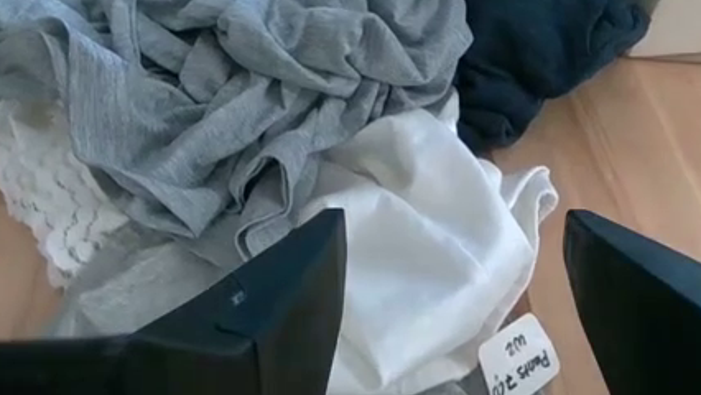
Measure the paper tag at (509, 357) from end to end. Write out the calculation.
Real span ≈ 3.7 cm
Opposite edges: (493, 334), (534, 392)
Span in the image = √((534 − 493)² + (392 − 334)²) = 71 px
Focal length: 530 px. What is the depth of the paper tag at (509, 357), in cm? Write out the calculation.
Distance from the camera = focal length × real span ÷ span in the image = 530 × 3.7 ÷ 71 = 27.6 cm
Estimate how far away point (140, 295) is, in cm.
24.8
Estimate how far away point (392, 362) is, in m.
0.204
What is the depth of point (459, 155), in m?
0.269
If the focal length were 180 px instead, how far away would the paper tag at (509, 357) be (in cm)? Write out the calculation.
Distance from the camera = focal length × real span ÷ span in the image = 180 × 3.7 ÷ 71 = 9.4 cm
